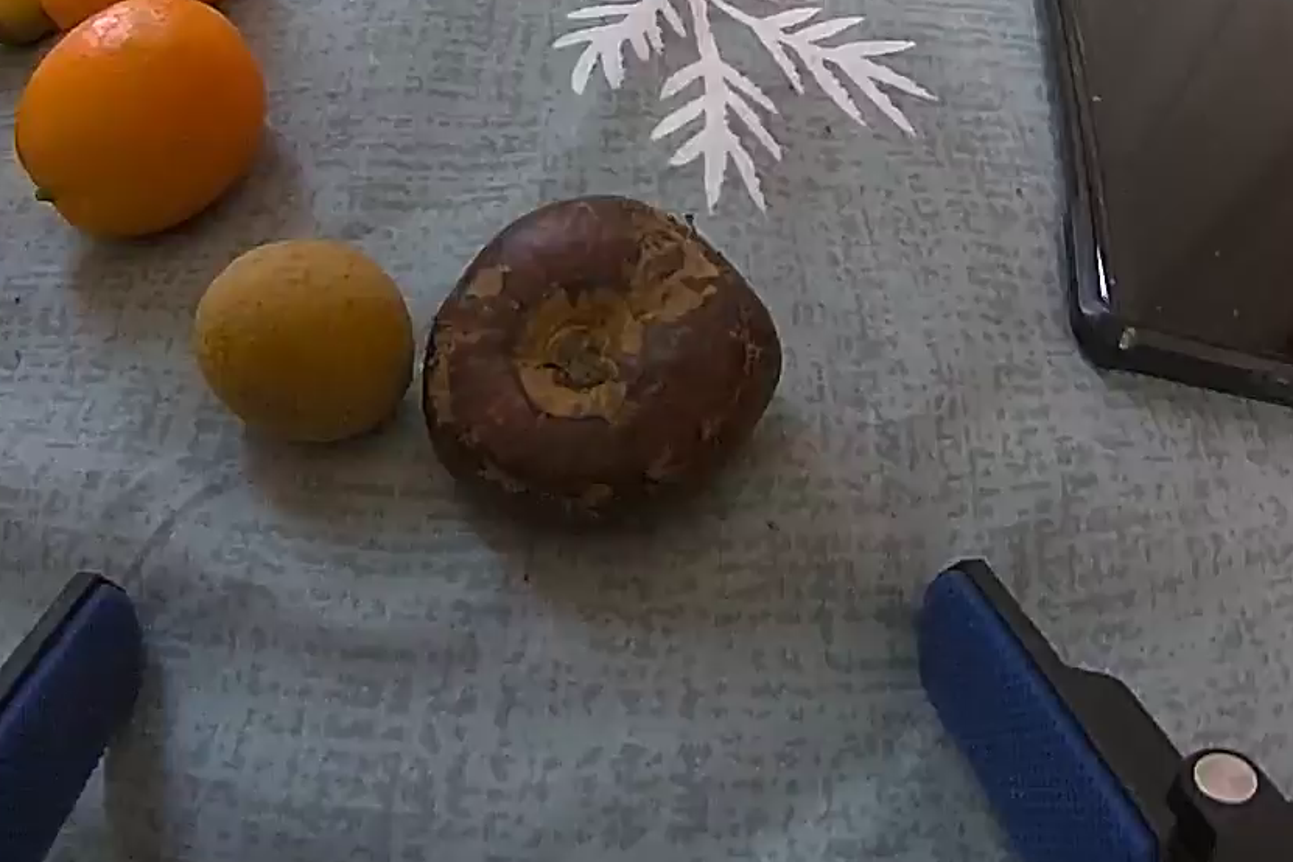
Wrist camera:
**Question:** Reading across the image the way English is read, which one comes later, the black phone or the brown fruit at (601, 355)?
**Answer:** The black phone

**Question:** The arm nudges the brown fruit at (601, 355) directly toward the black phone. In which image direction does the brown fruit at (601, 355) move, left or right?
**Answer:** Right

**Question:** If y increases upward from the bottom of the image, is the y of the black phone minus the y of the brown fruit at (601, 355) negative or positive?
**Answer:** Positive

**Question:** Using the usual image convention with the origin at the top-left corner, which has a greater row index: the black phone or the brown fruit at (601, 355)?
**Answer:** The brown fruit

